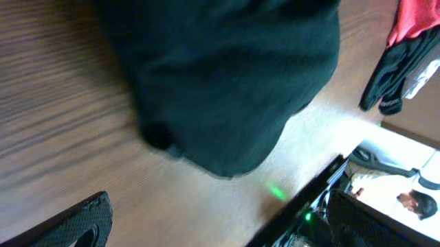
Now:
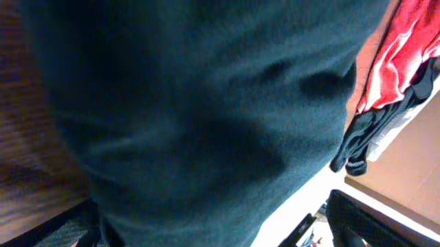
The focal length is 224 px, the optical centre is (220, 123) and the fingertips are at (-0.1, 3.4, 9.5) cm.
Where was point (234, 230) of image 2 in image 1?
[247, 126]
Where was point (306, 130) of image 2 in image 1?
[297, 47]
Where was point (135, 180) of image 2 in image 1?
[169, 84]
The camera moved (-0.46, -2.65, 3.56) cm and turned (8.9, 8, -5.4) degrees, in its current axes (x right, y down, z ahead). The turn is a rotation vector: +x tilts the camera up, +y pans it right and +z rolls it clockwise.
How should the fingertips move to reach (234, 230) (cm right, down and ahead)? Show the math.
In image 1: (247, 126)
Lens distortion: small
Corrected for the turn = (247, 126) rotated by (-8.9, -8, 5.4) degrees = (214, 162)
Parallax in y = 162 − 230 = -68 px
Pixels from centre = 162 − 123 = 39 px
Depth = (focal length × move down − pixels from centre × move ahead) ÷ parallax = (224 × (-2.65) − 39 × 3.56) ÷ (-68) = (-593.6 − 138.84) ÷ (-68) = -732.44 ÷ (-68) = 10.8 cm
Right of the camera = (x − centre x) × depth ÷ focal length = (234 − 220) × 10.8 ÷ 224 = 0.7 cm
Down from the camera = (y − centre y) × depth ÷ focal length = (230 − 123) × 10.8 ÷ 224 = 5.2 cm
Offset = (right, down, depth) − fingertips = (0.7, 5.2, 10.8) − (-0.1, 3.4, 9.5) = (0.8, 1.8, 1.3) cm
Between the fingers? no
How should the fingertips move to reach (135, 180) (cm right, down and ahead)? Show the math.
In image 1: (169, 84)
Lens distortion: small
Corrected for the turn = (169, 84) rotated by (-8.9, -8, 5.4) degrees = (138, 112)
Parallax in y = 112 − 180 = -68 px
Pixels from centre = 112 − 123 = -11 px
Depth = (focal length × move down − pixels from centre × move ahead) ÷ parallax = (224 × (-2.65) − (-11) × 3.56) ÷ (-68) = (-593.6 − (-39.16)) ÷ (-68) = -554.44 ÷ (-68) = 8.2 cm
Right of the camera = (x − centre x) × depth ÷ focal length = (135 − 220) × 8.2 ÷ 224 = -3.1 cm
Down from the camera = (y − centre y) × depth ÷ focal length = (180 − 123) × 8.2 ÷ 224 = 2.1 cm
Offset = (right, down, depth) − fingertips = (-3.1, 2.1, 8.2) − (-0.1, 3.4, 9.5) = (-3.0, -1.3, -1.3) cm
Between the fingers? maybe
